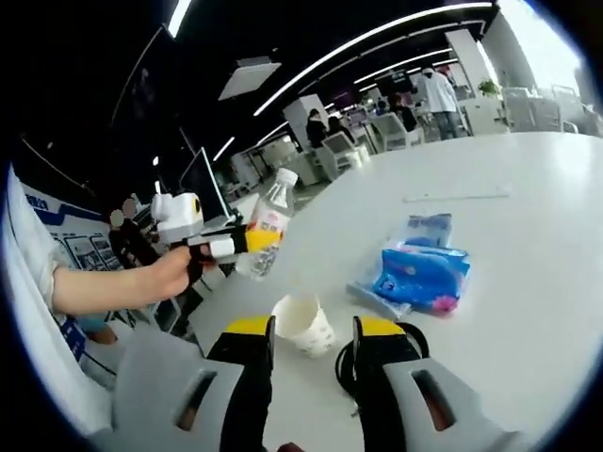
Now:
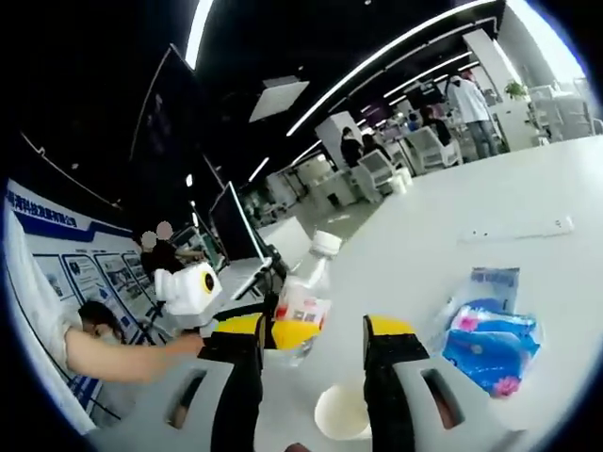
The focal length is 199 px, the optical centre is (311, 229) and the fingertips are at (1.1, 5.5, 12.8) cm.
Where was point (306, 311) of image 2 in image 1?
[270, 223]
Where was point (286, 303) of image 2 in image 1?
[256, 219]
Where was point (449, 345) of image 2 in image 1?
[385, 268]
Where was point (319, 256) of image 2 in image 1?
[281, 184]
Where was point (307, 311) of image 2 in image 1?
[271, 223]
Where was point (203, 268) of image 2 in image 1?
[193, 195]
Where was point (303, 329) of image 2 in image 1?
[268, 236]
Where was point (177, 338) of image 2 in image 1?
[165, 254]
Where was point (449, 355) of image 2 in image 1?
[386, 278]
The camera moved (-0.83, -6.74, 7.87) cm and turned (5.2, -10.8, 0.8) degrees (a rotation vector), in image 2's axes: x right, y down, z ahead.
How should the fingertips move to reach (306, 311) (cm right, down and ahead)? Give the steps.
Match in image 1: (270, 223)
Lens distortion: small
Corrected for the turn = (270, 223) rotated by (-5.2, 10.8, -0.8) degrees = (308, 241)
Parallax in y = 241 - 311 = -70 px
Pixels from centre = 241 - 229 = 12 px
Depth = (focal length * move down - pixels from centre * move ahead) / parallax = (199 * (-6.74) - 12 * 7.87) / (-70) = (-1341.26 - 94.44) / (-70) = -1435.7 / (-70) = 20.5 cm
Right of the camera ~ -0.5 cm
Down from the camera ~ 8.9 cm
From the fingertips = (right, down, depth) - fingertips = (-0.5, 8.9, 20.5) - (1.1, 5.5, 12.8) = (-1.6, 3.4, 7.7) cm
If I closed now, would that point be between the fingertips? no
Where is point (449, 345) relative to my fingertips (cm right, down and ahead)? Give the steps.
Match in image 1: (385, 268)
Lens distortion: too large to triangulate
Depth by eye ~ 17.3 cm
Right of the camera ~ 17.4 cm
Down from the camera ~ 14.5 cm
From the fingertips = (right, down, depth) - fingertips = (17.4, 14.5, 17.3) - (1.1, 5.5, 12.8) = (16.3, 9.0, 4.5) cm
If I closed now, would that point be between the fingertips? no
